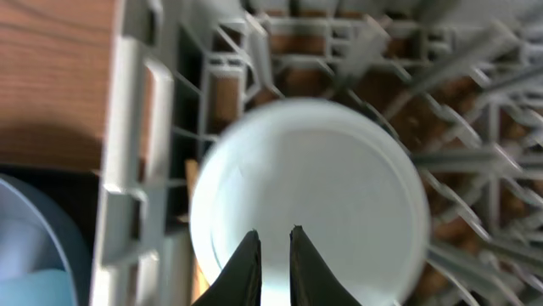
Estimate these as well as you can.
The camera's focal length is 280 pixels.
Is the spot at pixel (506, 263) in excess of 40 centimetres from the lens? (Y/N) N
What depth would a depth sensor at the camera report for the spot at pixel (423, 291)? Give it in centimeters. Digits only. 18.9
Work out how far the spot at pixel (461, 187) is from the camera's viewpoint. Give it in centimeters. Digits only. 18.7
